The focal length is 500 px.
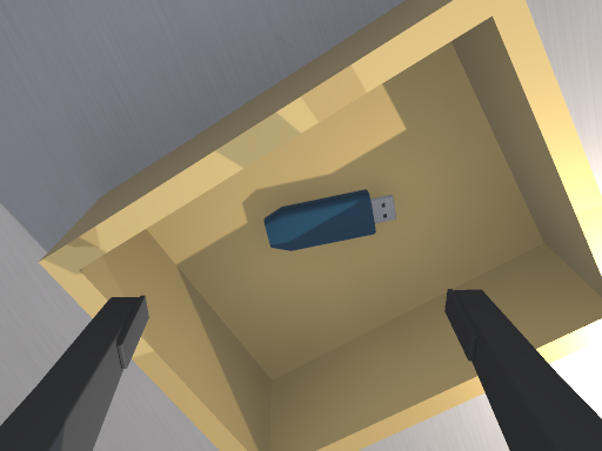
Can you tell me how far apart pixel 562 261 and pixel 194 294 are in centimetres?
11.7

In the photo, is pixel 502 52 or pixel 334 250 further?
pixel 334 250

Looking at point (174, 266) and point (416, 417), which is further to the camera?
point (174, 266)

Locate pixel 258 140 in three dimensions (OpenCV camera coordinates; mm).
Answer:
(-9, -18, 108)

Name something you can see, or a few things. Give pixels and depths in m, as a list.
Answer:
- plug (327, 220): 0.152 m
- tray (380, 295): 0.172 m

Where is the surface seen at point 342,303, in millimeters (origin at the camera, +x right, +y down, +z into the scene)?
(14, 27, 173)

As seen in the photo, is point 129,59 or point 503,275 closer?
point 129,59

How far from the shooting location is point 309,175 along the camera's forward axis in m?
0.153

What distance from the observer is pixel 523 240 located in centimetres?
16.4

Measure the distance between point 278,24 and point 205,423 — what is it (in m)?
0.113

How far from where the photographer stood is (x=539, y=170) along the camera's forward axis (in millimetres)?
125

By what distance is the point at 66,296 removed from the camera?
6.79 inches

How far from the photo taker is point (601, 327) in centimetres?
13.0

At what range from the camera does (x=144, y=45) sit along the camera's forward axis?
13.9cm

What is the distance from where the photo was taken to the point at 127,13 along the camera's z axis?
0.446ft

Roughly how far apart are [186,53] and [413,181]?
77 millimetres

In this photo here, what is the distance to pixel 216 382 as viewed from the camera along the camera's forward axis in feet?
0.491

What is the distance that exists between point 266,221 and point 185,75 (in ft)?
0.159
